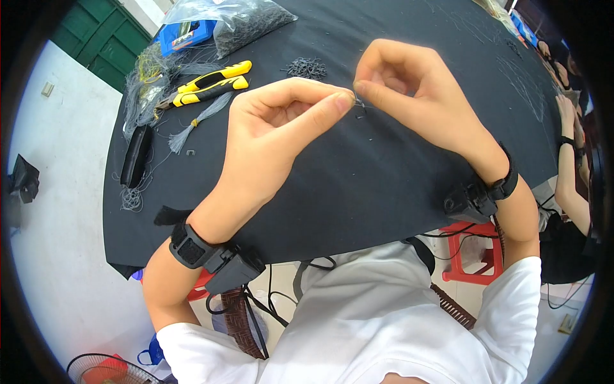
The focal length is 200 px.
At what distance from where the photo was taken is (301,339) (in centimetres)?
18.9

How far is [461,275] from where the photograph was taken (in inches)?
26.14

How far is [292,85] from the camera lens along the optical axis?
0.378ft

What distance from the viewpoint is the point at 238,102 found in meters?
0.121

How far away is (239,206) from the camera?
0.134 meters

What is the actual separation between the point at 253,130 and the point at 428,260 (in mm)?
404

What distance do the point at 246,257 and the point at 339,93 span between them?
0.513 ft

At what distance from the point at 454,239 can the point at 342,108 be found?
3.049 feet

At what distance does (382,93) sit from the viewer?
0.117 meters

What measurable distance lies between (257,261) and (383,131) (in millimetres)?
192

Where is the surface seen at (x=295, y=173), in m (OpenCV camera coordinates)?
(-0.012, -0.021, 0.207)

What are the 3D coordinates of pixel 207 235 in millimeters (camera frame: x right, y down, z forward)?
(-80, 34, 141)

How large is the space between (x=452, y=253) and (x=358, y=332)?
85.6 cm

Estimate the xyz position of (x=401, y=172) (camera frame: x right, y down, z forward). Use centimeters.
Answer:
(10.1, -2.1, 19.0)

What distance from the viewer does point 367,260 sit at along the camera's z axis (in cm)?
30.7

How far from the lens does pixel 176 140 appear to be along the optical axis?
0.778ft

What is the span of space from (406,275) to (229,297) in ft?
1.018

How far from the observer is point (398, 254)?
31.9 centimetres
